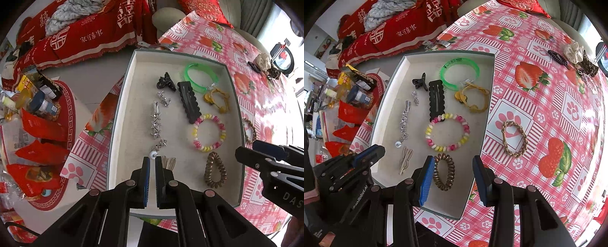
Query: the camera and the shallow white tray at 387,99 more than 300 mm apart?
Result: nope
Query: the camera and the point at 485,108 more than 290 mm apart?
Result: nope
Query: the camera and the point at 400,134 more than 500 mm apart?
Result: nope
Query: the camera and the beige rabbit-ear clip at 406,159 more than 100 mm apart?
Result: yep
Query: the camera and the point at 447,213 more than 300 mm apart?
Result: nope
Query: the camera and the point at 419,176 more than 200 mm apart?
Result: nope
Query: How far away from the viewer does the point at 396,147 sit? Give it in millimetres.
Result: 214 mm
